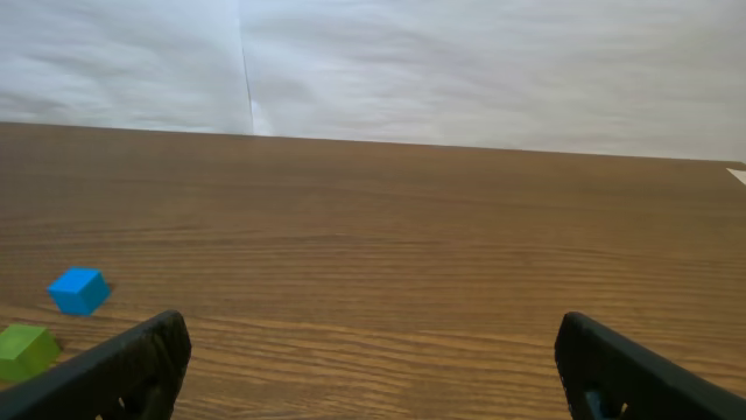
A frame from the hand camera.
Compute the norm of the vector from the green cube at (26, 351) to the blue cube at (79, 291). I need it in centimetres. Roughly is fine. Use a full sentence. The segment joining the green cube at (26, 351) and the blue cube at (79, 291) has a length of 6 cm.
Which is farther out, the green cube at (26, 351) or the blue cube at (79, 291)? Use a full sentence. Between the green cube at (26, 351) and the blue cube at (79, 291), the one lying at greater depth is the blue cube.
